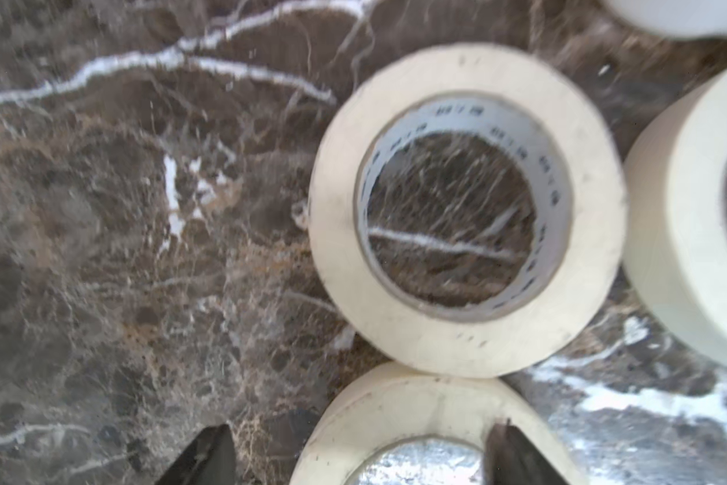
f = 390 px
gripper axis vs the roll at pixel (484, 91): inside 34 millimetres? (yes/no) No
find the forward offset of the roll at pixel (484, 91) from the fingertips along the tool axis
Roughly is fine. 89 millimetres
